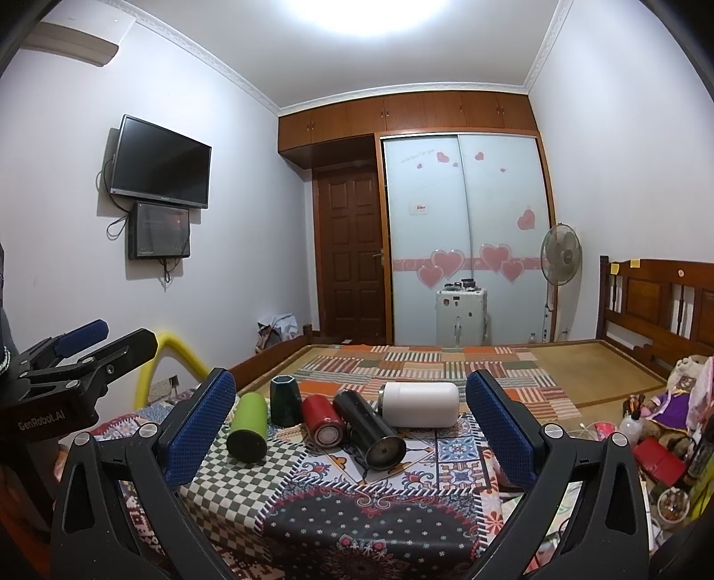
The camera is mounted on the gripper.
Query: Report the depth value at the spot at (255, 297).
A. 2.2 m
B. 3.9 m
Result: A
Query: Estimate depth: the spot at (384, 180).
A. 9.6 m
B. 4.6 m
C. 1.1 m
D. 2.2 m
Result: D
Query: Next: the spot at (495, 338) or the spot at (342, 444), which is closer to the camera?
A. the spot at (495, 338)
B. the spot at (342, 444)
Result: B
